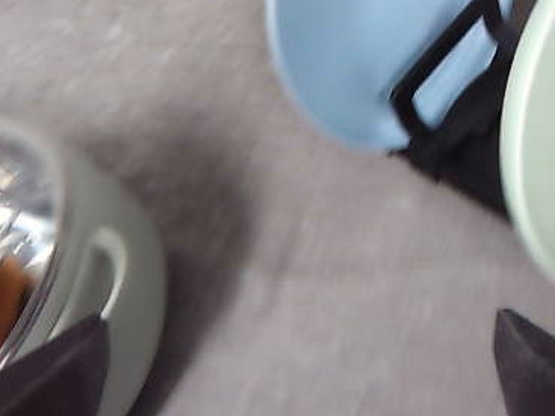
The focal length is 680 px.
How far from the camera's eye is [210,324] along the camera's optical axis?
0.486 m

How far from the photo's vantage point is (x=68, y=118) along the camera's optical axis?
64.9 cm

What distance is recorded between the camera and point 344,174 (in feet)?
1.662

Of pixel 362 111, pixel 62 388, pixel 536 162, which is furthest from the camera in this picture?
pixel 362 111

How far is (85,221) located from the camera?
1.334 ft

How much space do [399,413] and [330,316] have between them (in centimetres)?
7.7

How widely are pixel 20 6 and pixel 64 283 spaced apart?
0.499 metres

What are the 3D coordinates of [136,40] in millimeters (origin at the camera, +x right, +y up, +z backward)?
(-138, 165, -669)

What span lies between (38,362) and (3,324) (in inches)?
15.45

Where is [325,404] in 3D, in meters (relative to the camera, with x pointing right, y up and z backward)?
(0.030, -0.121, -0.428)

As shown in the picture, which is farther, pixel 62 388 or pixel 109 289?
pixel 109 289

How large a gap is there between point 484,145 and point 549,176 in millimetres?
140

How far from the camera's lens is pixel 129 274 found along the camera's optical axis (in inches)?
15.10

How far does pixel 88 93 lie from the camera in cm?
65.6

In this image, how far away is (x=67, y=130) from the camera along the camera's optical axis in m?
0.641

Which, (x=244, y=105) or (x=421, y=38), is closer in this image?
(x=421, y=38)

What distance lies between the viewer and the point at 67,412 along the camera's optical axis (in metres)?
0.107

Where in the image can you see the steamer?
(132, 279)
